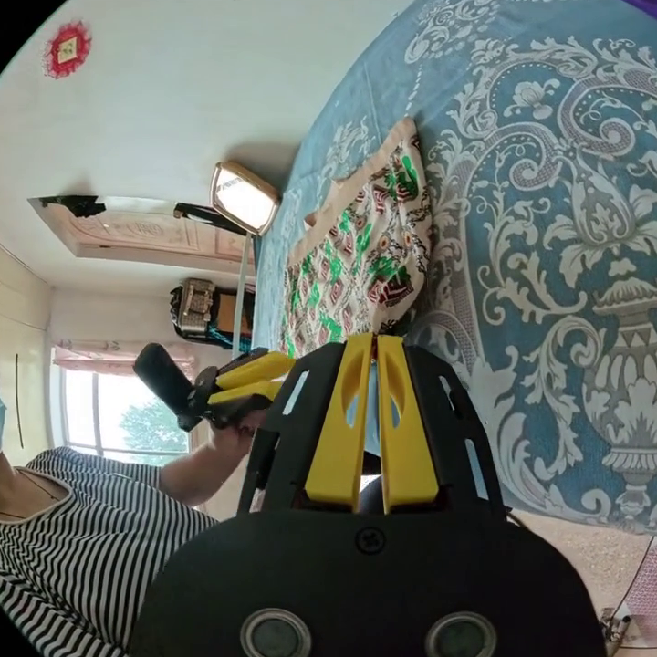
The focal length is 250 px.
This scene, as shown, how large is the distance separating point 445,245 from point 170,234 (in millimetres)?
2614

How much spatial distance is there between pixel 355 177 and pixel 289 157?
3.097 ft

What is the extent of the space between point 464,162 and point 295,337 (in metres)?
0.561

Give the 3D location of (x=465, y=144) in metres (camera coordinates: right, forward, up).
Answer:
(0.152, 0.228, 0.224)

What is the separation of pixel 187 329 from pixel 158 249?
3.253ft

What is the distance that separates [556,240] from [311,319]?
51.5 centimetres

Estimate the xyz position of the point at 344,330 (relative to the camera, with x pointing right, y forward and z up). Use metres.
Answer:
(0.027, 0.444, -0.004)

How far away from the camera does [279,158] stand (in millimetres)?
1166

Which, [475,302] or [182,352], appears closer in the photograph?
[475,302]

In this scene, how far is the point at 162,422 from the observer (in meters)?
3.497

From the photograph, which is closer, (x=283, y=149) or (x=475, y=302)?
(x=475, y=302)

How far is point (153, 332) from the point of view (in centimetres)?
338.3

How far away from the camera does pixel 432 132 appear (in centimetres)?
28.2

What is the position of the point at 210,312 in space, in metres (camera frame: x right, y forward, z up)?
(-1.460, 3.002, 0.206)

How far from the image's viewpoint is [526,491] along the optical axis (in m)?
0.132

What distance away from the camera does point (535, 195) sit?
0.507 ft

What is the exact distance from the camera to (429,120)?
0.944ft

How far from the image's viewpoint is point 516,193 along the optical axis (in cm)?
17.2

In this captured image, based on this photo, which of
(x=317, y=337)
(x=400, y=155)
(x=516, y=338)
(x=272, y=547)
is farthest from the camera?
(x=317, y=337)

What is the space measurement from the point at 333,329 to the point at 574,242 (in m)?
0.409

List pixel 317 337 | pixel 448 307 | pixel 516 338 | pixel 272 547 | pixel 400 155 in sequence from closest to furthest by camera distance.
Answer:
pixel 272 547 → pixel 516 338 → pixel 448 307 → pixel 400 155 → pixel 317 337

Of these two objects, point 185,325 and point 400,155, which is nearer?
point 400,155

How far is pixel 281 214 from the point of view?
1215 millimetres
